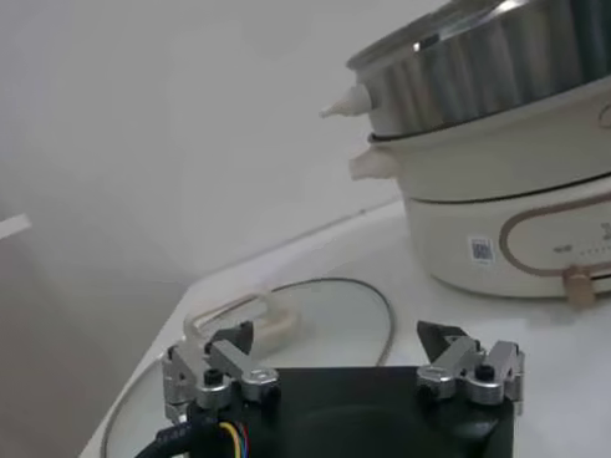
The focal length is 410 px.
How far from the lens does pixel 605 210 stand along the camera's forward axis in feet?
0.815

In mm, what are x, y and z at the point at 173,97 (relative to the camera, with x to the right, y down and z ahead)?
(-216, -215, 679)

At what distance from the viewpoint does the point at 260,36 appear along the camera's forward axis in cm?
65.1

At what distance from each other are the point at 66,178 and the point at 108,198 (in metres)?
0.077

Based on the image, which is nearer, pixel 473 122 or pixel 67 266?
pixel 473 122

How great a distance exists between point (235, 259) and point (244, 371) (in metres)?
0.610

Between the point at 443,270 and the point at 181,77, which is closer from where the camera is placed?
the point at 443,270

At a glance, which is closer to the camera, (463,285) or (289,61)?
(463,285)

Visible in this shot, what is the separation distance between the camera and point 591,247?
257mm

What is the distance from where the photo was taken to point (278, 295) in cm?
52.6

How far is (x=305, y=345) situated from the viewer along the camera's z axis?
0.388 meters

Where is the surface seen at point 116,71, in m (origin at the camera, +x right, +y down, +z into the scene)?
(-0.305, -0.253, 0.667)

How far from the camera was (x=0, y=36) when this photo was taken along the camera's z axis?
650mm

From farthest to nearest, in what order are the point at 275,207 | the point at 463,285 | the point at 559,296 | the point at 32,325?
1. the point at 32,325
2. the point at 275,207
3. the point at 463,285
4. the point at 559,296

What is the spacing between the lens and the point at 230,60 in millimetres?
662

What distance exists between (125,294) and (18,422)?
1.325 feet

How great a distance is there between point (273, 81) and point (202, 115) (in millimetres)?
130

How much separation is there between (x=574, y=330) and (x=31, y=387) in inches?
38.40

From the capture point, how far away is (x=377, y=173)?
1.179 ft

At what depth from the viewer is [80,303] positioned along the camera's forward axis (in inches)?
30.97

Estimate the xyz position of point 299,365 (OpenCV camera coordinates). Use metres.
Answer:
(-0.005, 0.120, 0.359)

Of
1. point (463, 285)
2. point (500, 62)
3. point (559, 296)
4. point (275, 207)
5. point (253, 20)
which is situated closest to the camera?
point (500, 62)

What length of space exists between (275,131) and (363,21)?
0.220 m
